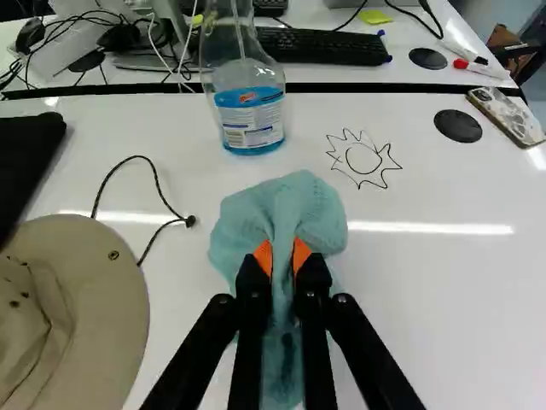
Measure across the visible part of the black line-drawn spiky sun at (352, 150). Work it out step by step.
True size: about 11.8 cm
Edges: (331, 135), (384, 173)
Size in the image = sqrt((384 - 331)^2 + (173 - 135)^2) = 65 px
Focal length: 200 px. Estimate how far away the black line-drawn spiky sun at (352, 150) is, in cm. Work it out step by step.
Distance = focal length * true size / size in the image = 200 * 11.8 / 65 = 36.3 cm
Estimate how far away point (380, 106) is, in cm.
41.3
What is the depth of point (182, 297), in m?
0.259
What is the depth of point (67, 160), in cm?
35.7
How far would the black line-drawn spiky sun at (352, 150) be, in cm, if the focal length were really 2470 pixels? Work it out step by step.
Distance = focal length * true size / size in the image = 2470 * 11.8 / 65 = 448.4 cm
